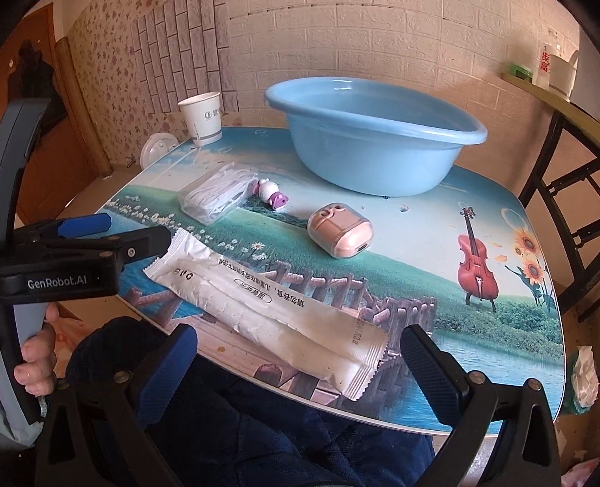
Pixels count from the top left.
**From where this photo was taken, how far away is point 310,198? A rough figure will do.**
24 centimetres.

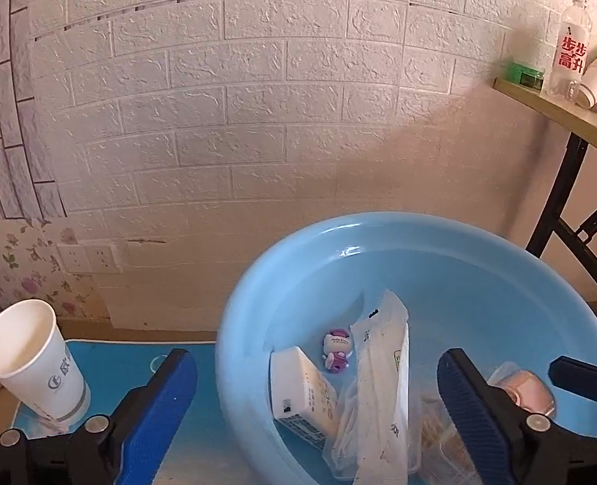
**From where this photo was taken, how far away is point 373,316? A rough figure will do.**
28 centimetres.

